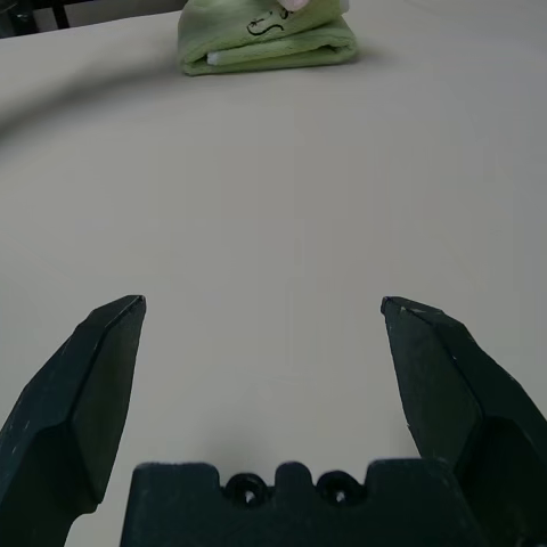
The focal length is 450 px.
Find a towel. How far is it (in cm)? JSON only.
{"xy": [225, 34], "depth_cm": 42.7}
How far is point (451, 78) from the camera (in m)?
0.409
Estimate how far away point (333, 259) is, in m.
0.237
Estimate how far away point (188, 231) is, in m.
0.264
